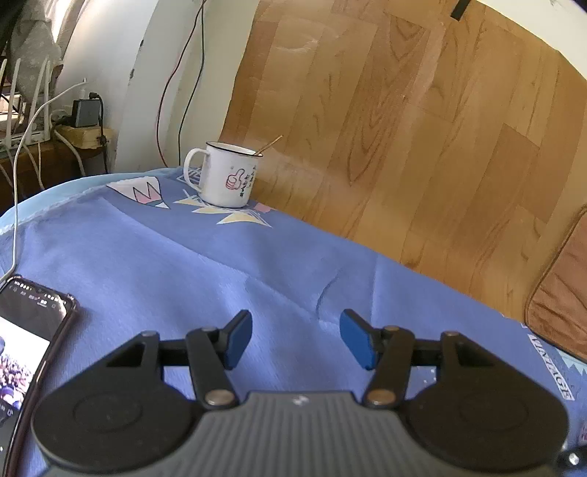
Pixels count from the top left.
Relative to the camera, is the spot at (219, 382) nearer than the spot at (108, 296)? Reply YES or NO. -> YES
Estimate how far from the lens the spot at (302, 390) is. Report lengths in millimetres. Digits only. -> 154
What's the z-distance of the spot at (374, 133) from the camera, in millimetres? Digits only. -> 425
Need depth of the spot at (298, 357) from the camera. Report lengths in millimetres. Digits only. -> 178
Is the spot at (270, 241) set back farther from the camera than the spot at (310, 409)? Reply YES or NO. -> YES
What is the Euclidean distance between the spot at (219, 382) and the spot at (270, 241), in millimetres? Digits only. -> 261
